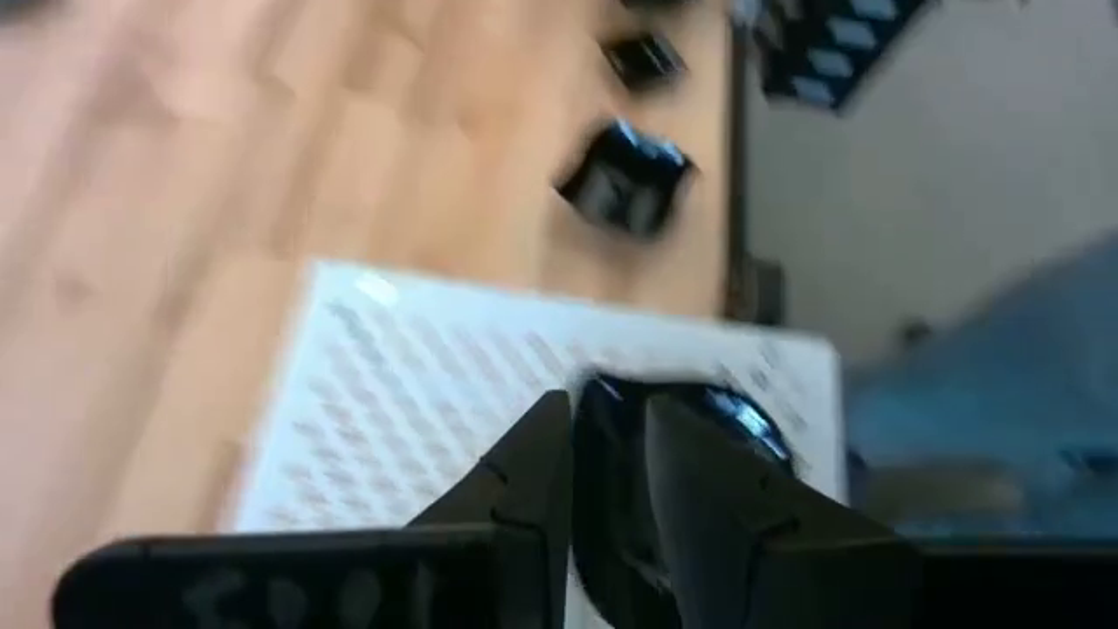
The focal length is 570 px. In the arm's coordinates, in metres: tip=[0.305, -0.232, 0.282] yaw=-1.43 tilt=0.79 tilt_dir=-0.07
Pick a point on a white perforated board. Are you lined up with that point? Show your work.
White perforated board: pixel (425, 357)
Going straight down, the gripper lands at: (493, 525)
Error right in the image ≈ -0.044 m
Error up in the image ≈ 0.053 m
Image right, in the arm's axes = (cos(yaw), sin(yaw)) = (cos(-1.43), sin(-1.43)) = (0.140, -0.990)
Image up, in the arm's axes = (-sin(yaw), cos(yaw)) = (0.990, 0.140)
Move = error right · image right + error up · image up = -0.044 · (0.140, -0.990) + 0.053 · (0.990, 0.140) = (0.046, 0.051) m
New position = tip + move = (0.305, -0.232) + (0.046, 0.051) = (0.351, -0.181) m
Distance to move = √(0.046² + 0.051²) = 0.069 m
Lined up (within 0.02 m)? 0.069 ≥ 0.02, so no
